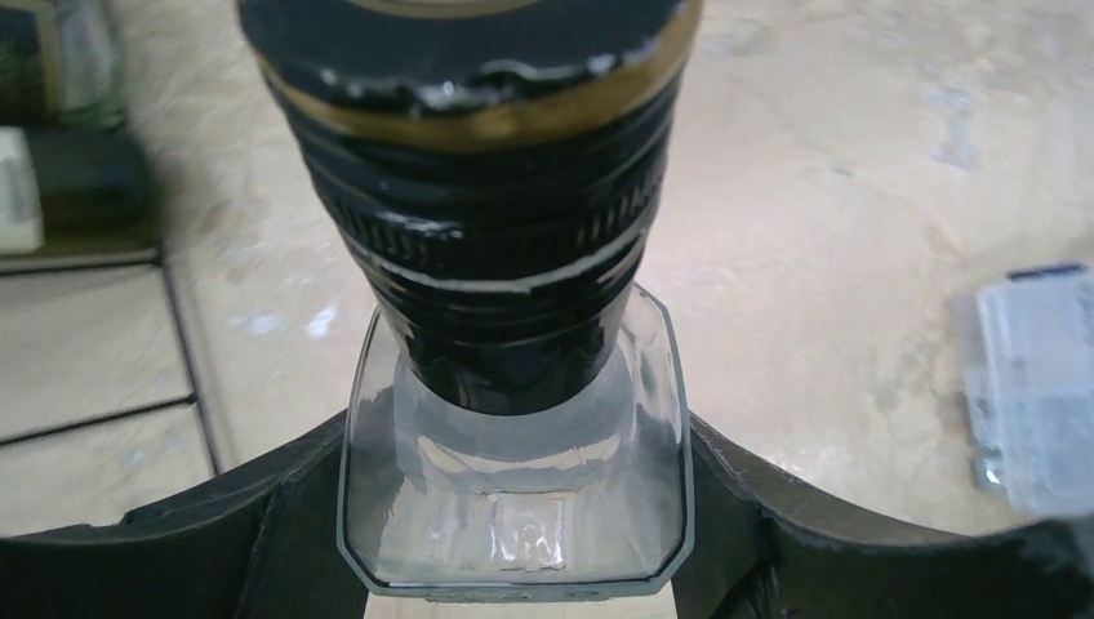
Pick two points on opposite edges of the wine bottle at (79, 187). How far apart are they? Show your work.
True size ≈ 6.5 cm
Edges: (79, 133), (79, 254)
Size in the image = 254 − 133 = 121 px
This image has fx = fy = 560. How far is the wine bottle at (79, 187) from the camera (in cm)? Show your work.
Depth = focal length × true size ÷ size in the image = 560 × 6.5 ÷ 121 = 30.1 cm
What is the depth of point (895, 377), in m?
0.355
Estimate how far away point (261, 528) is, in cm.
7.4
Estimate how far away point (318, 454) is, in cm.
9.8
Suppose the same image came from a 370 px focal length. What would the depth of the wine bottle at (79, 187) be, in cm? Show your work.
Depth = focal length × true size ÷ size in the image = 370 × 6.5 ÷ 121 = 19.9 cm
